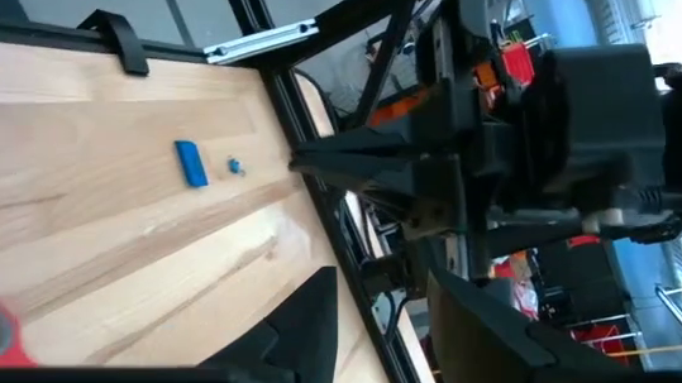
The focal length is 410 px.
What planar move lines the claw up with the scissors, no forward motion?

left by 200 mm; down by 101 mm

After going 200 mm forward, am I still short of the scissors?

no

